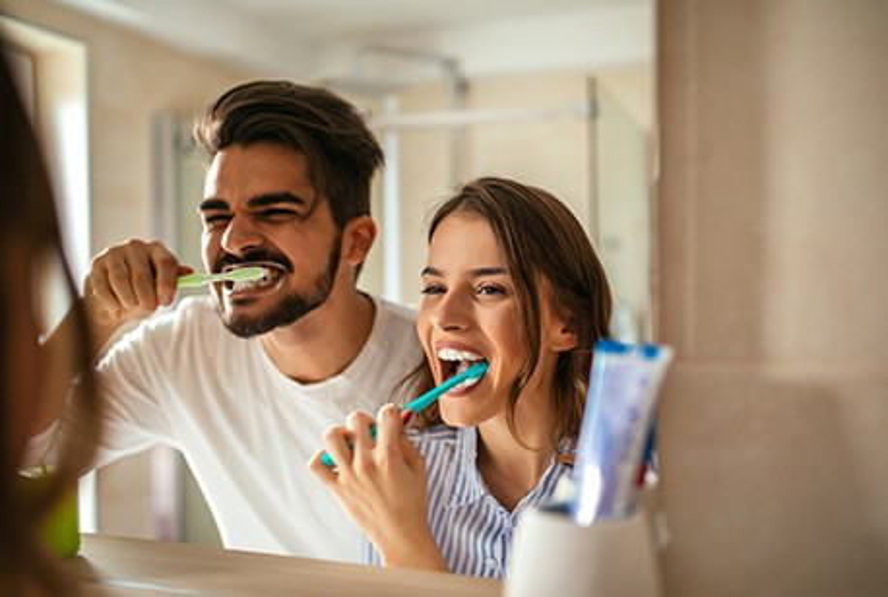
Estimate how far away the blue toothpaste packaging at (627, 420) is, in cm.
36.3
